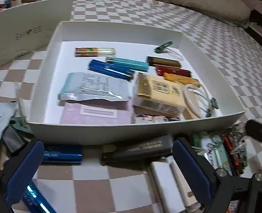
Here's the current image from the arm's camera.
**depth from camera for the white tray at pixel (134, 131)
(Unit: centimetres)**
15.7 cm.

**camera to the point at (19, 103) distance pls
(Unit: centimetres)**
13.8 cm.

**Ranking the point at (20, 20) and the point at (159, 207) by distance from the camera, which comes out farther?**
The point at (20, 20).

**From where this photo was taken, how far away is the point at (111, 109) in centimetres?**
20.6 cm.

